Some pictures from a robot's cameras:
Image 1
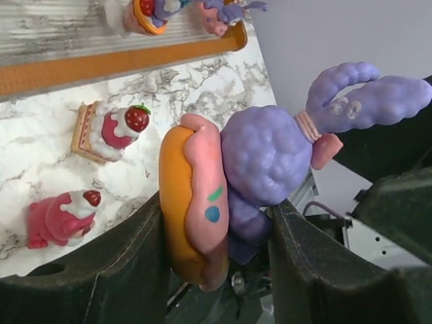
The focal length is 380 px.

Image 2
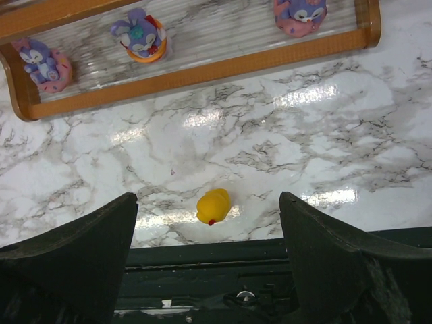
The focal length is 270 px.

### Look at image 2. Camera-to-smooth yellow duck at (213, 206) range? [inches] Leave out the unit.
12.7

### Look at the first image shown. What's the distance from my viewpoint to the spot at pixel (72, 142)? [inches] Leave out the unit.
13.8

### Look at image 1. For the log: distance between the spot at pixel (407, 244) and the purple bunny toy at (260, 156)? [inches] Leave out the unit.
2.1

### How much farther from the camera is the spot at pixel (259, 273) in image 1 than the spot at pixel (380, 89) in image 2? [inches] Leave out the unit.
9.6

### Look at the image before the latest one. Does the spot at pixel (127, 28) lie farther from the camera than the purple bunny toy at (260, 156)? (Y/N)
Y.

